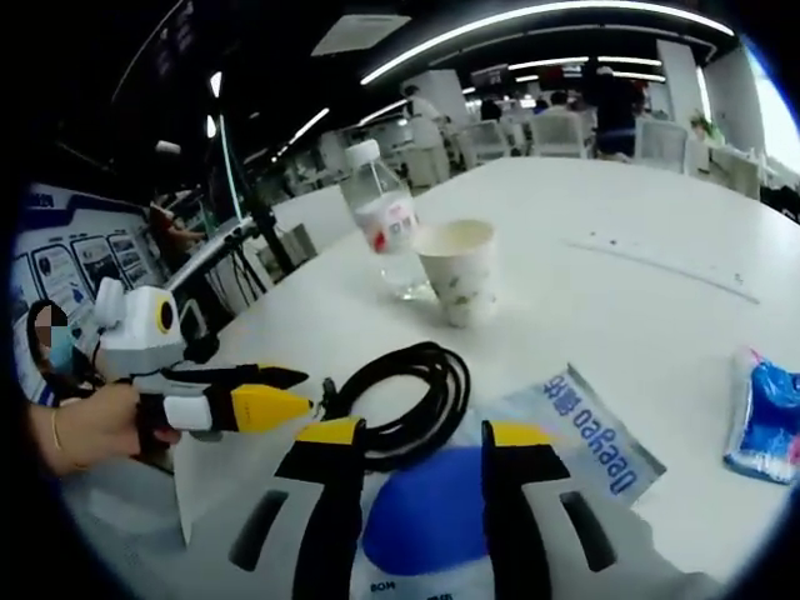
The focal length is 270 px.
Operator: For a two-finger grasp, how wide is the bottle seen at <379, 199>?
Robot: Maybe 6 cm.
